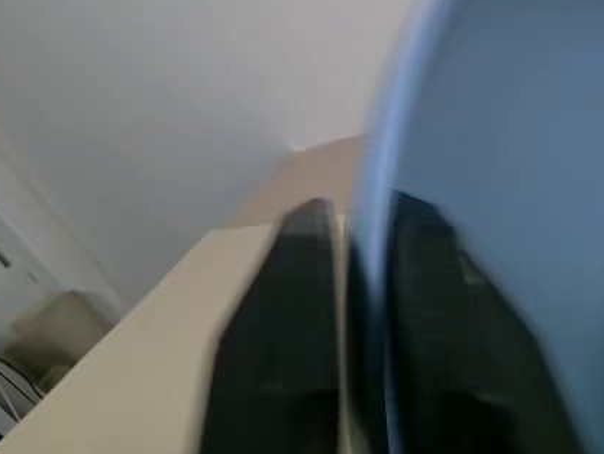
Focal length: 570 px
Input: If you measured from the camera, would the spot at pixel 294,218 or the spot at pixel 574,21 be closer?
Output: The spot at pixel 294,218
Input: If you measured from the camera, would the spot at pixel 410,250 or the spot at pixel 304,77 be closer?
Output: The spot at pixel 410,250
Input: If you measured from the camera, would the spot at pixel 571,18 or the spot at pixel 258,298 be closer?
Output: The spot at pixel 258,298
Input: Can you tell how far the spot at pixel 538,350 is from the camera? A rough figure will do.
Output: Approximately 0.07 m
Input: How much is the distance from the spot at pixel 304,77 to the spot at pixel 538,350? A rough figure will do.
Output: Approximately 0.76 m
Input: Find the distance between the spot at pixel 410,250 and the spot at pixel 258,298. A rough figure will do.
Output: Approximately 0.02 m
